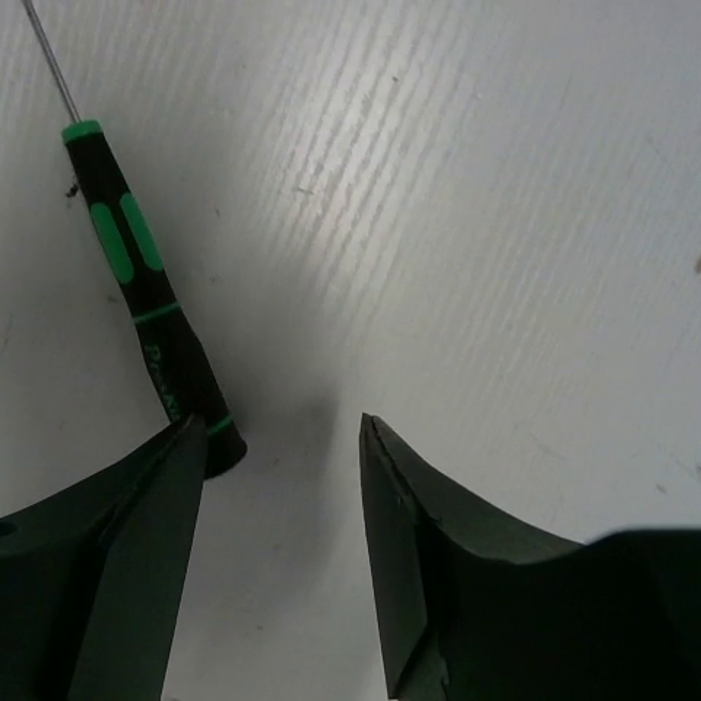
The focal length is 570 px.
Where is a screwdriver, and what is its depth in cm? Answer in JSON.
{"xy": [175, 358], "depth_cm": 15.0}
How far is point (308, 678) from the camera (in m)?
0.202
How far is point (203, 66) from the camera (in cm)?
14.5
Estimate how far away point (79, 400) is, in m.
0.165
